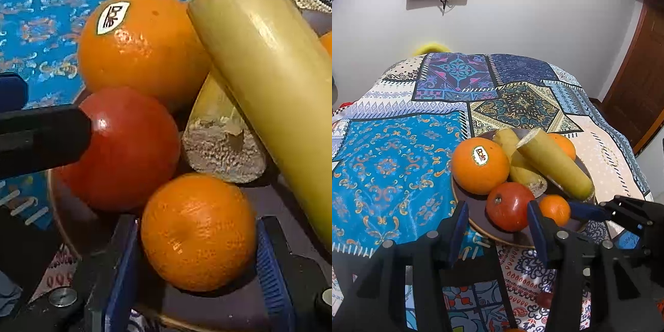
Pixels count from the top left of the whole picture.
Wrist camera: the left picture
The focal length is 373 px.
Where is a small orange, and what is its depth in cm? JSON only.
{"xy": [196, 233], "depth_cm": 10.5}
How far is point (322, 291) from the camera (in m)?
0.076
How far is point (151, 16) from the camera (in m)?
0.157
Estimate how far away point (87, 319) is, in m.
0.072
